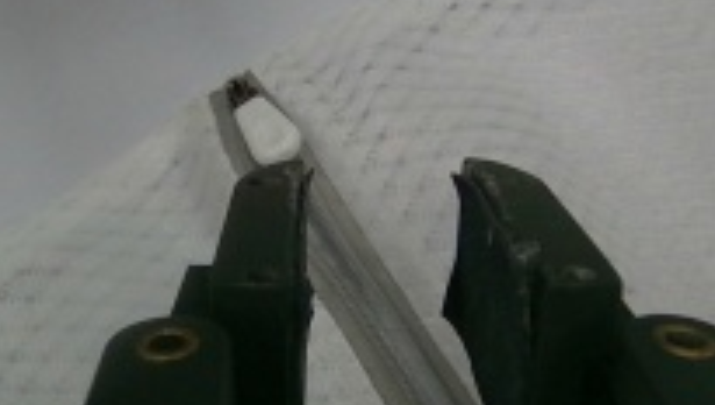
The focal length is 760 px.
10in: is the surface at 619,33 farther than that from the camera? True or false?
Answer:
false
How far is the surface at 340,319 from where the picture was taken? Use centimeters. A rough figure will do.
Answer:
15cm
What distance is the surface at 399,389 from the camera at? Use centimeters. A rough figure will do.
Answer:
14cm
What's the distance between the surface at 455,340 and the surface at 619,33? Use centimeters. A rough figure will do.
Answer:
8cm
